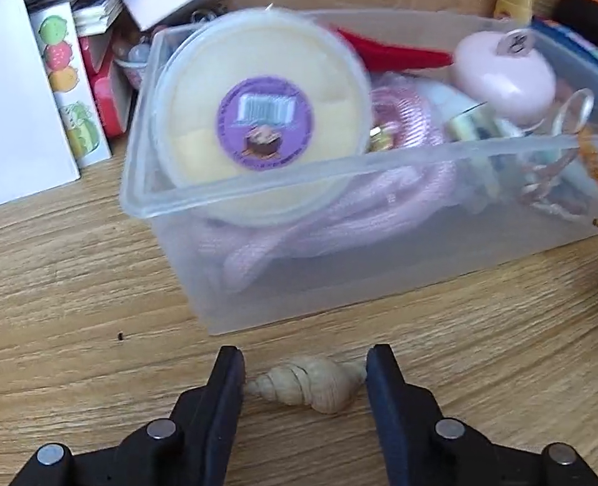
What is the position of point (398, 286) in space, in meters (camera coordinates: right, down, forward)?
(0.041, 0.018, 0.153)

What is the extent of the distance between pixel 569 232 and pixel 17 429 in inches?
10.58

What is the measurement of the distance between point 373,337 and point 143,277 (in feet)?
0.338

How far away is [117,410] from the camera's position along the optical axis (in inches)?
4.77

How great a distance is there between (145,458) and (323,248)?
0.261 feet

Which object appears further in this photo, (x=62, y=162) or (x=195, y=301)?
(x=62, y=162)

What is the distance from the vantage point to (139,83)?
0.223 m

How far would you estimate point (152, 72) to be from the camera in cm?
14.1

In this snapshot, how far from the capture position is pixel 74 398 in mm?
123

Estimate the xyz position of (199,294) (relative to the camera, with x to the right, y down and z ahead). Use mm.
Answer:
(-32, 17, 122)

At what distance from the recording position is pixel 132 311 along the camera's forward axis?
151 millimetres

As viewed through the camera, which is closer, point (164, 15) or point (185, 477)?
point (185, 477)

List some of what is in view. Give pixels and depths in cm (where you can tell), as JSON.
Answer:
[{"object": "round yellow tub", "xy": [260, 105], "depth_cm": 10.7}, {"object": "clear plastic bin", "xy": [370, 218]}, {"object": "wooden desk", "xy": [57, 262], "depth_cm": 16.9}, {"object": "pink case", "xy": [505, 74], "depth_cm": 15.4}]

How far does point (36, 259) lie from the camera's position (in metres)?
0.170

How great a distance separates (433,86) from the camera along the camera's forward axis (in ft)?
0.507

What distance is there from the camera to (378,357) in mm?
108

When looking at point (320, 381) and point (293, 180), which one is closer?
point (293, 180)

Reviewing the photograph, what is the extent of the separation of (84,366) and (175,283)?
0.177ft
